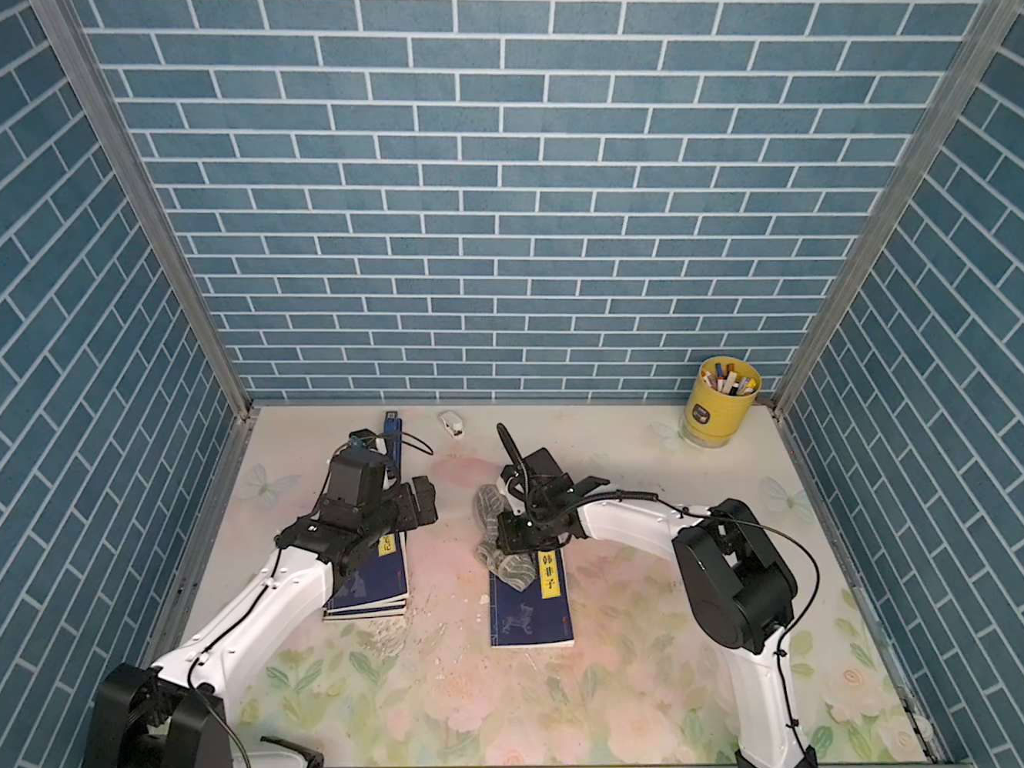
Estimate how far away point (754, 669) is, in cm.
58.1
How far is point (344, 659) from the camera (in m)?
0.88
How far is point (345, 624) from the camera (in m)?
0.91
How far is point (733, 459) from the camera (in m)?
1.15
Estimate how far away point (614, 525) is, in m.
0.68
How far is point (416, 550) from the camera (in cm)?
100.4
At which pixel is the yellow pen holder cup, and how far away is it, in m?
(719, 409), 1.087 m
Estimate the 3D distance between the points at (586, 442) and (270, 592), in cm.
77.5
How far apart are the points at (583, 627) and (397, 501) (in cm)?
38.1
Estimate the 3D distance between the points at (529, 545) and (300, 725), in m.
0.42
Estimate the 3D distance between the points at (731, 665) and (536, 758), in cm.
34.2
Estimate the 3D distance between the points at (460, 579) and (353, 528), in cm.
36.4
